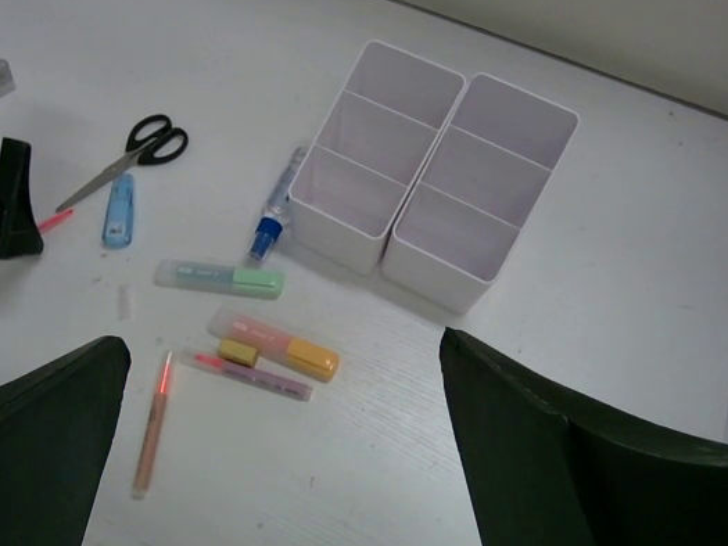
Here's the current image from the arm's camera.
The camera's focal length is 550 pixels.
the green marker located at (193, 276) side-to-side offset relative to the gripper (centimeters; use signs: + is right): -9.4
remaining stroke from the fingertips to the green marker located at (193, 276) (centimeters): 24.2
